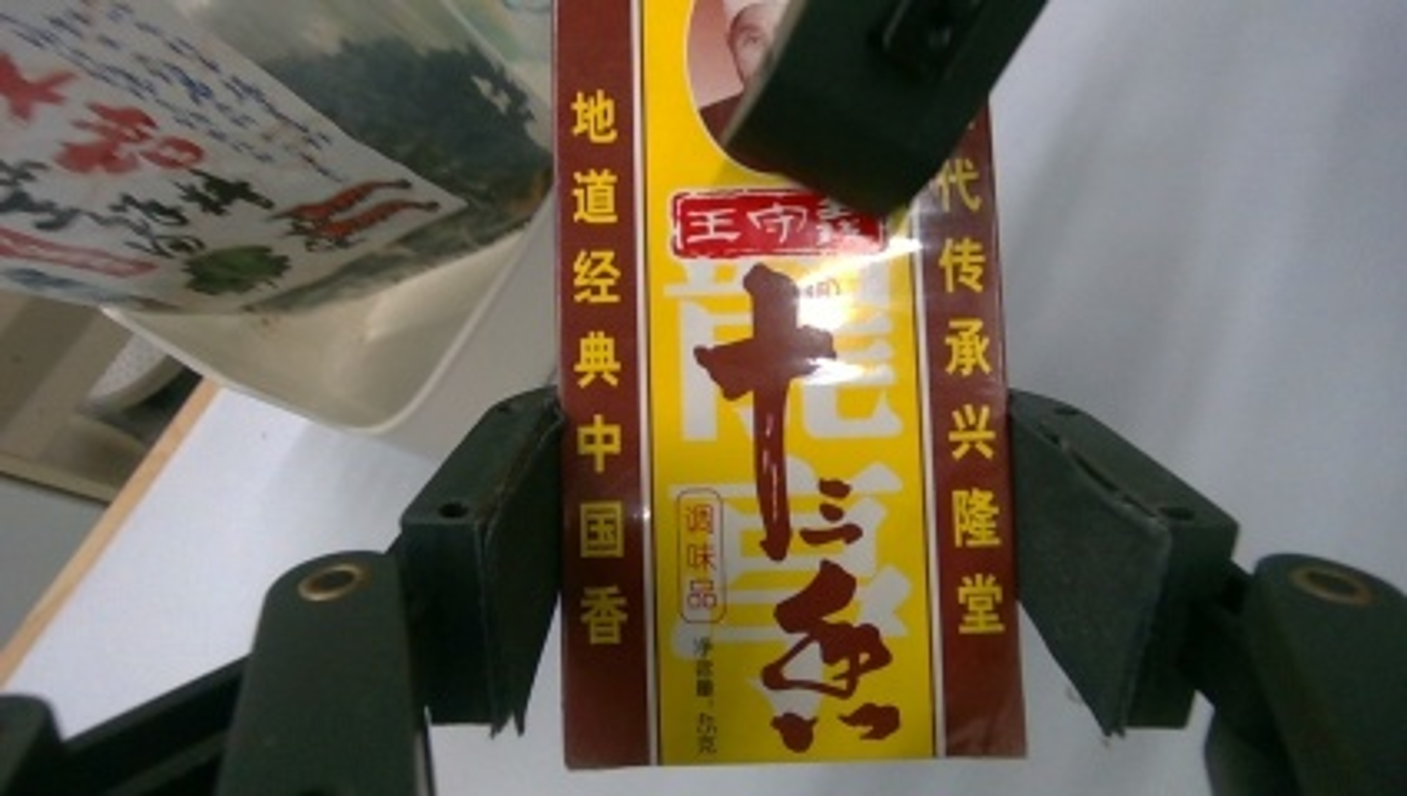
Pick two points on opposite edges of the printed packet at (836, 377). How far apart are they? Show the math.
Actual size ≈ 5.2 cm
Opposite edges: (563, 384), (1005, 374)
Size in pixels = sqrt((1005 - 563)^2 + (384 - 374)^2) = 442 px
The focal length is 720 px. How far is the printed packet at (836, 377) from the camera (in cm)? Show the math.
Depth = focal length * actual size / size in pixels = 720 * 5.2 / 442 = 8.5 cm
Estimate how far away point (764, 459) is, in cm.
8.4
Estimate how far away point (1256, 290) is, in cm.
17.5
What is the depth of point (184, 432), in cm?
40.9
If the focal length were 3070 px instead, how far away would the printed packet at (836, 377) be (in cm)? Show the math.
Depth = focal length * actual size / size in pixels = 3070 * 5.2 / 442 = 36.1 cm
